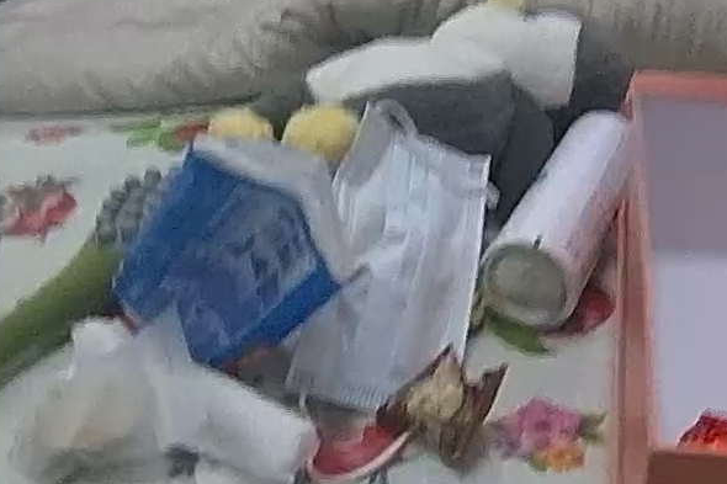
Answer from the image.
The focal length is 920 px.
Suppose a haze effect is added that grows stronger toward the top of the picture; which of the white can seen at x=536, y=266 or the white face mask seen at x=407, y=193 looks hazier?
the white face mask
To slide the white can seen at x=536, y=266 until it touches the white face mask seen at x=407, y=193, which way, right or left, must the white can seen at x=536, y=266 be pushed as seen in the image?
left
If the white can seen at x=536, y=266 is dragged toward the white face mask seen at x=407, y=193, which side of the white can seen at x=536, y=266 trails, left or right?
right
